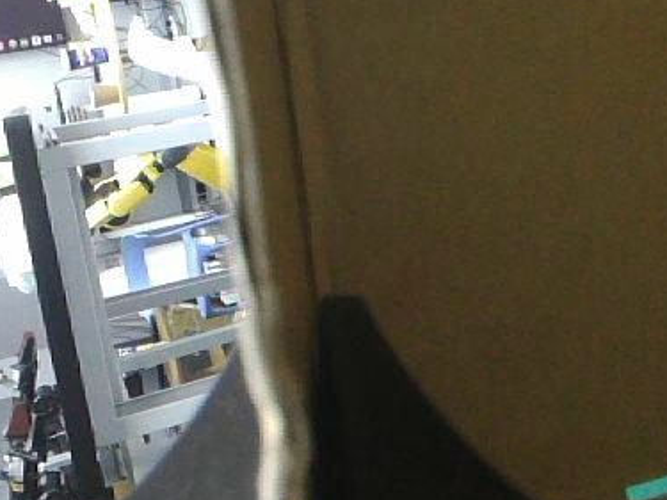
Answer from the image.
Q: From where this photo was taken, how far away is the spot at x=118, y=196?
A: 4.369 meters
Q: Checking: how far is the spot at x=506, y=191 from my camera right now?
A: 0.162 meters
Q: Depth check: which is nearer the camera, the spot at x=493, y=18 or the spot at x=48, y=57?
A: the spot at x=493, y=18
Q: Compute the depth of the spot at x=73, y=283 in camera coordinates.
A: 1.672 meters
